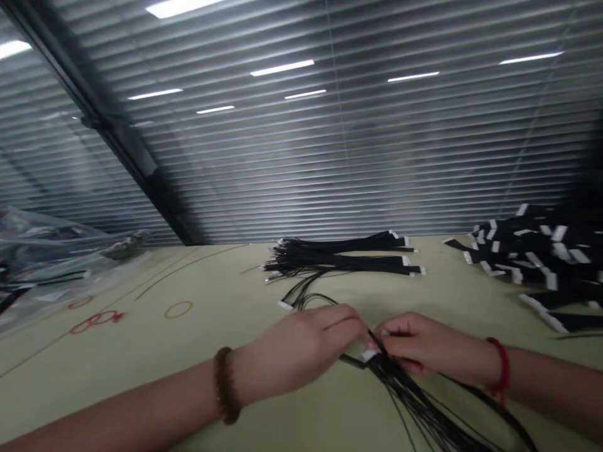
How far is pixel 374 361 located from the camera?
0.642 feet

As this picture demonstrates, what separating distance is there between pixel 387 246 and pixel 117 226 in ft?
2.795

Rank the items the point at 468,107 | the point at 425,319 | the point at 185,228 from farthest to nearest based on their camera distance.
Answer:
the point at 185,228 → the point at 468,107 → the point at 425,319

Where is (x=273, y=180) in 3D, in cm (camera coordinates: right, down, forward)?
(-6.9, -15.5, 53.1)

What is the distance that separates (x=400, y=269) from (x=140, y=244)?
74.7 centimetres

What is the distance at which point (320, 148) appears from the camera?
45.4cm

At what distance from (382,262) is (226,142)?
51.1 centimetres

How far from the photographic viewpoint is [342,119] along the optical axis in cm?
40.8

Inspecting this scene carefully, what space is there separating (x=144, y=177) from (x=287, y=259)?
479 mm

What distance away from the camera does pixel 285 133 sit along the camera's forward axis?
45.3cm

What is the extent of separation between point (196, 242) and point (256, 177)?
385mm

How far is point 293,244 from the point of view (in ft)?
1.772

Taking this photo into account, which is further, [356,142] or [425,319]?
[356,142]

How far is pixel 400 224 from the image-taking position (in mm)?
525

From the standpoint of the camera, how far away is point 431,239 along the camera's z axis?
450mm

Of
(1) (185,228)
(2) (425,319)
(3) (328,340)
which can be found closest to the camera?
(3) (328,340)

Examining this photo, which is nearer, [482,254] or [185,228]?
[482,254]

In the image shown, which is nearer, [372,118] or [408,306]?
[408,306]

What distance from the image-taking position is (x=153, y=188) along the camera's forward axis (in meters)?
0.601

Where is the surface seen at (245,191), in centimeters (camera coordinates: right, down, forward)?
(-15.0, -12.7, 57.4)

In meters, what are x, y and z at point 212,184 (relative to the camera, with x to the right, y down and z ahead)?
(-0.240, -0.153, 0.585)

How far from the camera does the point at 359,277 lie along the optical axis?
36.7 centimetres

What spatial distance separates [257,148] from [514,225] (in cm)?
61.8
